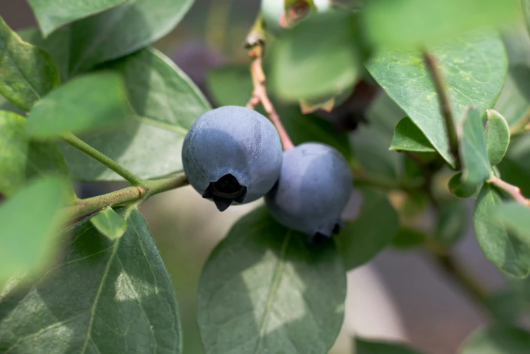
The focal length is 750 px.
Q: Judging by depth only, is pixel (392, 19) nearer to the viewer than the berry stem @ (260, 79)? (yes/no)
A: Yes.
Q: Which of the berry cluster and the green leaf @ (148, 122) is at the front, depth-wise?
A: berry cluster
Q: I'd like the distance from the camera to the blueberry @ (232, 156). Report lengths in meters.
A: 0.105
Q: Which is nearest the camera out of pixel (479, 76) and pixel (407, 24)?
A: pixel (407, 24)
Q: I'd like the distance from the camera to pixel (331, 176). Report lengths in meters.
A: 0.117
